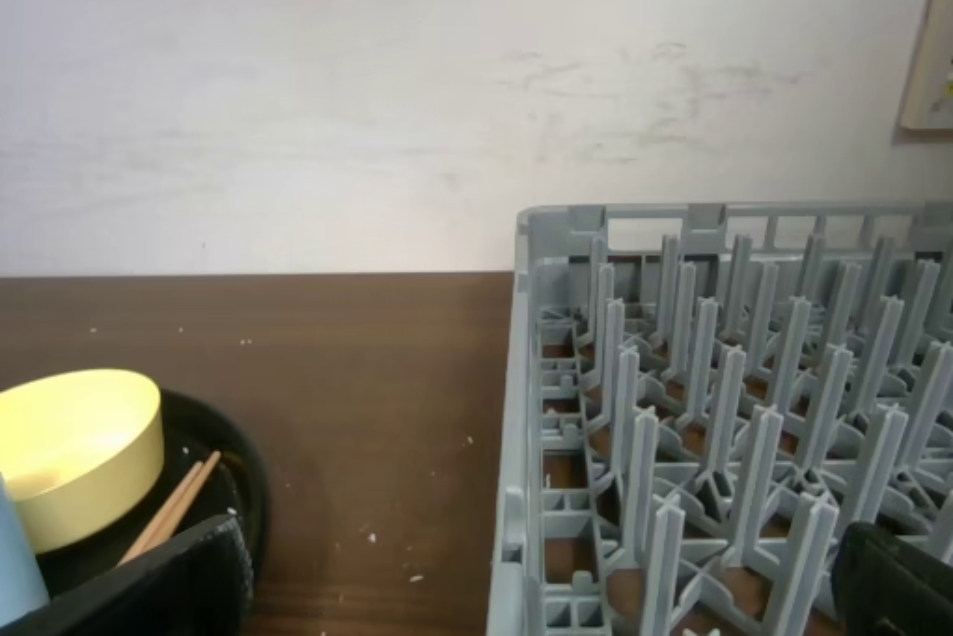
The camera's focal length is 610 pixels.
Which way is the round black tray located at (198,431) from the gripper, left or right?

left

In the direction the gripper is pointing, how far off is the round black tray in cm? Round it. Digits only.

24

For the next grasp on the yellow bowl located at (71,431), shift left or shift right?

left

Going 60 centimeters along the direction the fingers point: short of the yellow bowl still? (Y/N)

N.

